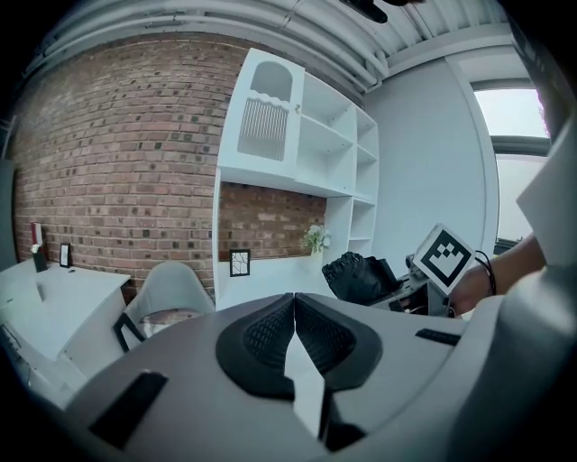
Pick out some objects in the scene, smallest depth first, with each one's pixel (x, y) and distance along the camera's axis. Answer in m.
white cabinet: [285, 127], 0.483 m
black photo frame: [237, 257], 0.691 m
white desk: [268, 277], 0.739 m
white cabinet: [350, 221], 0.764 m
white flower vase: [315, 266], 0.817 m

